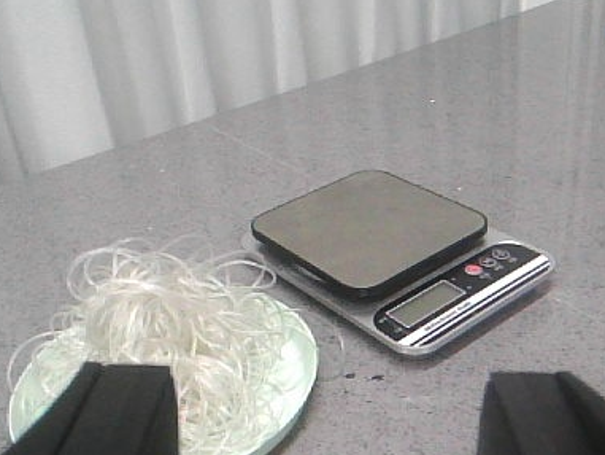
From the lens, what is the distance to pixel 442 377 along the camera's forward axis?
0.474m

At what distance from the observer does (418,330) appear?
48.4 cm

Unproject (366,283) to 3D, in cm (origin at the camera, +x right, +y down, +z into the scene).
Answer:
(4.2, 3.7, 50.9)

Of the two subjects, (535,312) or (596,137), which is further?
(596,137)

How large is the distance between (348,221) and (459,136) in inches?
10.35

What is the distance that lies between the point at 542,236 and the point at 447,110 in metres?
0.290

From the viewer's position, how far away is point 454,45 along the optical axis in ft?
3.509

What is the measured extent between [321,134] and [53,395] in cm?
44.7

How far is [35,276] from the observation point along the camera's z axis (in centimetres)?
64.2

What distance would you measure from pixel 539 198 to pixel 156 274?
1.198ft

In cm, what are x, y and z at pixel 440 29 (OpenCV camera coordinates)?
(19.9, -28.4, 111.7)

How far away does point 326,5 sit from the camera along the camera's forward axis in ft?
3.268

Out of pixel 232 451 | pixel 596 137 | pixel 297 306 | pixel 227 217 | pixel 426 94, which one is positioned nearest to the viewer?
pixel 232 451

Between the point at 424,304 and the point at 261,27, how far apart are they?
21.35 inches

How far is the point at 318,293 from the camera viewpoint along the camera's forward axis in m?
0.533

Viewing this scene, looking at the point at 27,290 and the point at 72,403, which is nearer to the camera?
the point at 72,403

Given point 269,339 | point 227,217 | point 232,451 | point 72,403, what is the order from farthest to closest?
point 227,217, point 269,339, point 232,451, point 72,403

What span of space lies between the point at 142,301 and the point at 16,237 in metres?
0.326

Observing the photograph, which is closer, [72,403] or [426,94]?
[72,403]

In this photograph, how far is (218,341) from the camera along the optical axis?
443 millimetres

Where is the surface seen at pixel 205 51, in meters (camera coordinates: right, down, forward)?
(-0.111, -0.202, 0.907)

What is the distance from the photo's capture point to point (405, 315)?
0.498m

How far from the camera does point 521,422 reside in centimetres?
9.9
